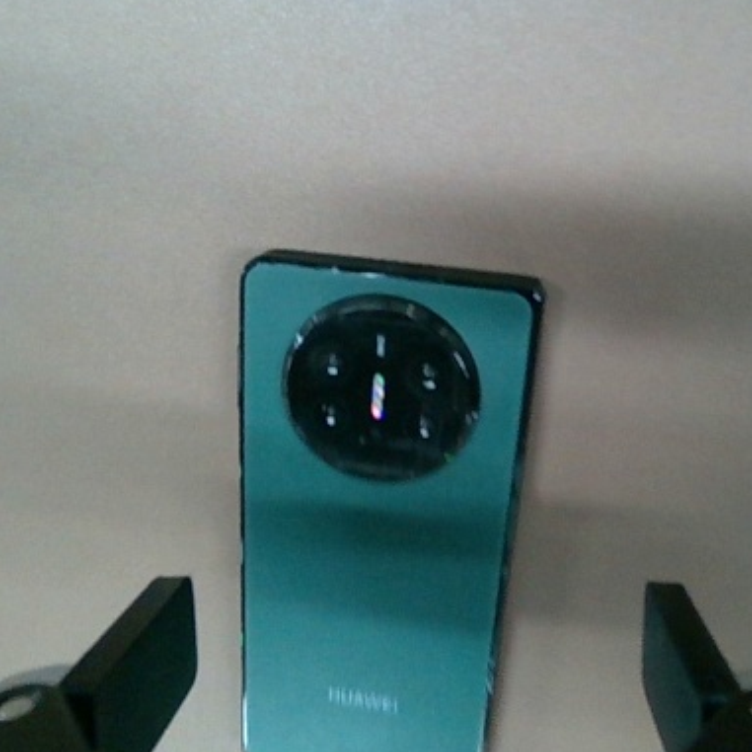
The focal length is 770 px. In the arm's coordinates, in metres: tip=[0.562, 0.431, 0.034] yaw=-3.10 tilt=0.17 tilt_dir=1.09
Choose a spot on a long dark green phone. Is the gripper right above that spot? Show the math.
Long dark green phone: pixel (385, 374)
Spot straight below the gripper: (442, 529)
Offset right in the picture: about -0.012 m
Offset up in the picture: about 0.043 m
Picture right, in the arm's axes = (cos(yaw), sin(yaw)) = (cos(-3.10), sin(-3.10)) = (-0.999, -0.042)
Picture up, in the arm's axes = (-sin(yaw), cos(yaw)) = (0.042, -0.999)
Move = offset right * picture right + offset up * picture up = -0.012 * (-0.999, -0.042) + 0.043 * (0.042, -0.999) = (0.014, -0.042) m
New position = tip + move = (0.562, 0.431) + (0.014, -0.042) = (0.576, 0.389) m
Distance to move = sqrt(0.014^2 + (-0.042)^2) = 0.044 m
Lined up (within 0.02 m)? 0.044 >= 0.02, so no
